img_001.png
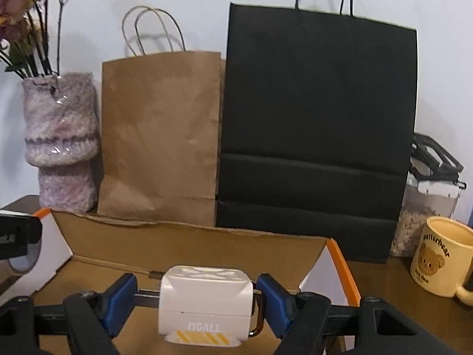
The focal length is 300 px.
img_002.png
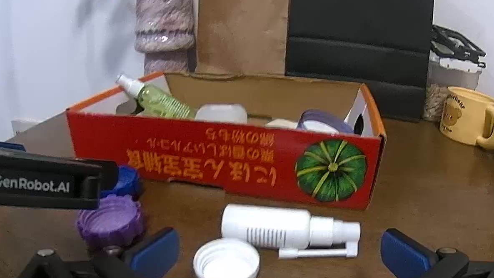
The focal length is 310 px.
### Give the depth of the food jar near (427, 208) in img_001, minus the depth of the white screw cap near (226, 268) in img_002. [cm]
15.8 cm.

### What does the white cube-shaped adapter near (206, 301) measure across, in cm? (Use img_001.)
4.0 cm.

